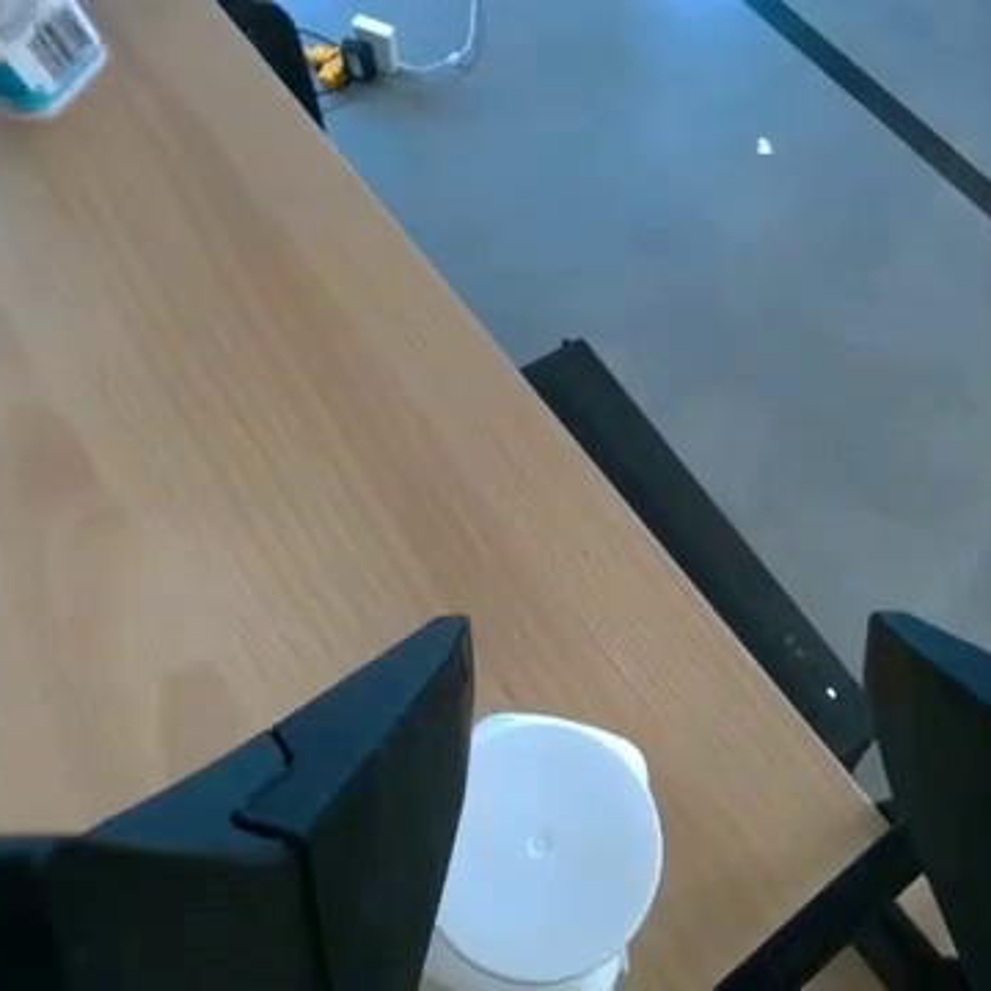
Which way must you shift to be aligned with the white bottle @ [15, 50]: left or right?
left
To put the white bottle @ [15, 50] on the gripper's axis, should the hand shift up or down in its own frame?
up
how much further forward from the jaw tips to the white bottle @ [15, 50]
~8.4 inches
